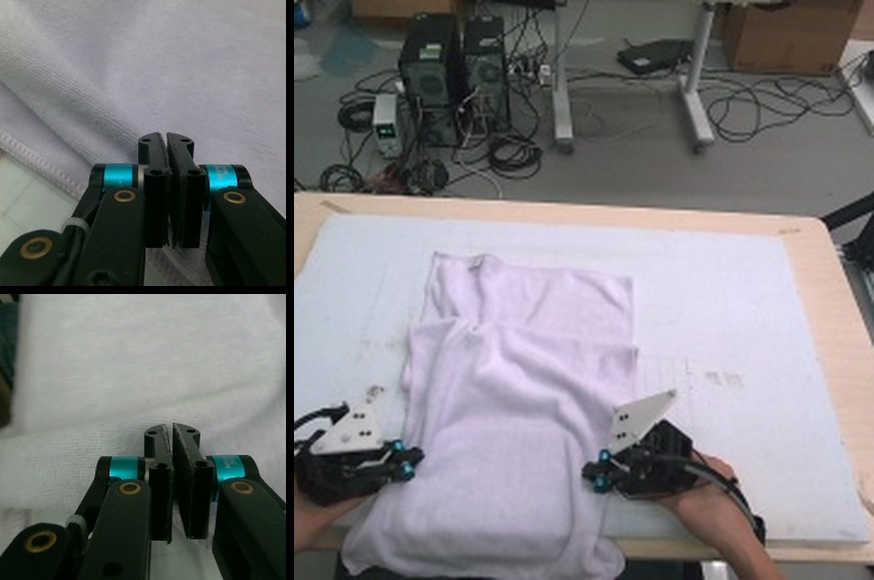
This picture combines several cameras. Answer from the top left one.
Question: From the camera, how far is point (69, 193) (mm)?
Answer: 115 mm.

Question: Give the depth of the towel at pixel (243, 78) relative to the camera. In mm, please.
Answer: Around 146 mm.

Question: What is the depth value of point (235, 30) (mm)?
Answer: 163 mm from the camera.

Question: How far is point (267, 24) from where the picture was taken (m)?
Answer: About 0.166 m from the camera.

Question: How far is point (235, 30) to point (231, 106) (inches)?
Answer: Straight line: 2.3 in.

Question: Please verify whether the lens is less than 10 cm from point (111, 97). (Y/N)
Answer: N

